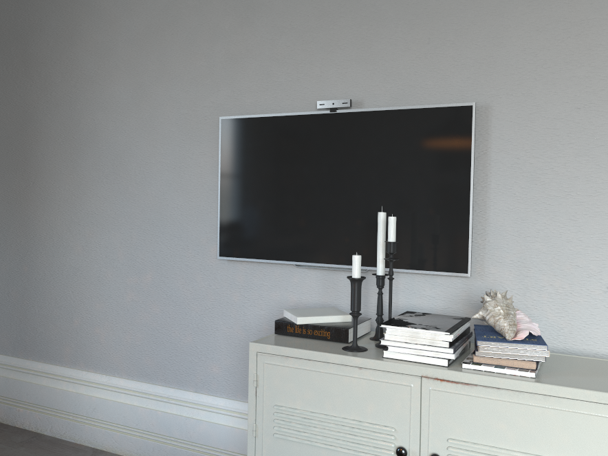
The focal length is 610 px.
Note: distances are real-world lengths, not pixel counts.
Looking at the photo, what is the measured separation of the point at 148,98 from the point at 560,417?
7.00ft

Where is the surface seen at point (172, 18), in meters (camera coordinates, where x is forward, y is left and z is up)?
(2.73, 0.59, 0.94)

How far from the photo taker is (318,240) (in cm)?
240

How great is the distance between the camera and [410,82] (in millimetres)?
2259

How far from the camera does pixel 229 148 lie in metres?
2.57

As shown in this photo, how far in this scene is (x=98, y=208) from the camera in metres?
2.96

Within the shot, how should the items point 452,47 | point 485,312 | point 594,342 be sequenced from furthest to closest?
1. point 452,47
2. point 594,342
3. point 485,312

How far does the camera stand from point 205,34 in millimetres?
2651

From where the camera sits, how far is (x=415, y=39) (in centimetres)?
224

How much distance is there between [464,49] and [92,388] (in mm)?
2296

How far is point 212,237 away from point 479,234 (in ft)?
3.73

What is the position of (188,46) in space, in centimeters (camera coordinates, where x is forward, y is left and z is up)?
(269, 51, 81)

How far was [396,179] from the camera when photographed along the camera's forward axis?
88.8 inches

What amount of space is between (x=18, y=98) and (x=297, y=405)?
2312 millimetres

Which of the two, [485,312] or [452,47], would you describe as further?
[452,47]

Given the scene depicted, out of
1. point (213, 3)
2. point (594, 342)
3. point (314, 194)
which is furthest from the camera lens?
point (213, 3)

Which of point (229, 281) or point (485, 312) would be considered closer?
point (485, 312)

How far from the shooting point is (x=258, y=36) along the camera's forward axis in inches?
99.8

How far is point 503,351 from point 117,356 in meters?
1.93

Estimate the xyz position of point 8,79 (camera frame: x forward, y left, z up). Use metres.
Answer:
(3.22, 1.58, 0.79)

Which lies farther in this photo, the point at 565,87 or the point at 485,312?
the point at 565,87

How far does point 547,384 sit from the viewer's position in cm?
160

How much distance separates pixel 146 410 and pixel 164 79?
1524 mm
